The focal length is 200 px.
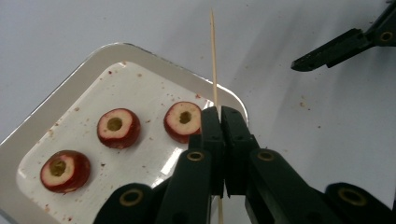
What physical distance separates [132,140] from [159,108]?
0.121ft

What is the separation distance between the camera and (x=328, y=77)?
18.8 cm

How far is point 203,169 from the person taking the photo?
0.209 ft

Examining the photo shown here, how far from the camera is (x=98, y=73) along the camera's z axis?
0.19 meters

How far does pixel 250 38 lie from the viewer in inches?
8.29

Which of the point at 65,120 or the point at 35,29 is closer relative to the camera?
the point at 65,120

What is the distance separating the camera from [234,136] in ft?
0.26

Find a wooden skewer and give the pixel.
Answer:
(214, 56)

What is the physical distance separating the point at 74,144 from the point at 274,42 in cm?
20.7

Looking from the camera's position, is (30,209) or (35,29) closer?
(30,209)

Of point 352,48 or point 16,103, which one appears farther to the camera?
point 16,103

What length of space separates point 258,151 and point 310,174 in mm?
108

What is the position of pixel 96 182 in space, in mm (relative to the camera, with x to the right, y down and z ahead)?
(-75, 52, 148)

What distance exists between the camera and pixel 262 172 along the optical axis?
0.203ft

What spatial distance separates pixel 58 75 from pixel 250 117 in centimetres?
18.4

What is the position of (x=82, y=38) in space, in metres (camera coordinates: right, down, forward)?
(-0.122, -0.077, 0.212)

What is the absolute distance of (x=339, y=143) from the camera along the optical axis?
16.2 centimetres

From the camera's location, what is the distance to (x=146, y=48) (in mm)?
206
